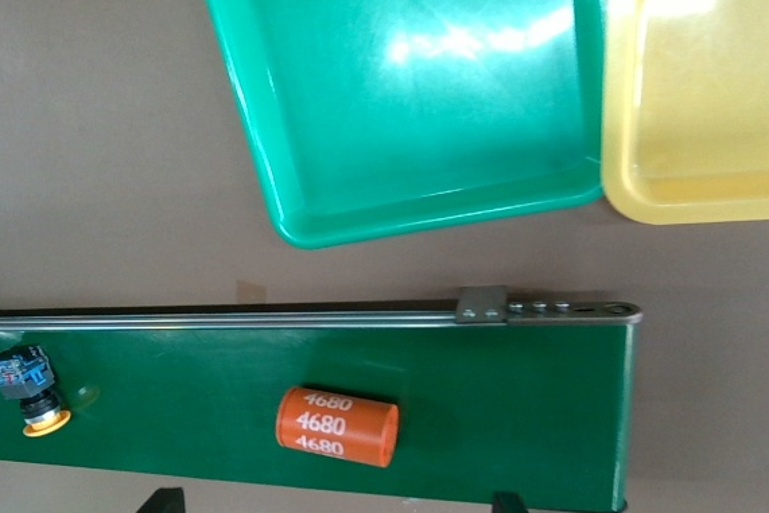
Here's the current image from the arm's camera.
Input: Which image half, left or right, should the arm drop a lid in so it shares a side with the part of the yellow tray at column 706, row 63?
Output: Right
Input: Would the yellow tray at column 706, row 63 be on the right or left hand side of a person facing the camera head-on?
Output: Left
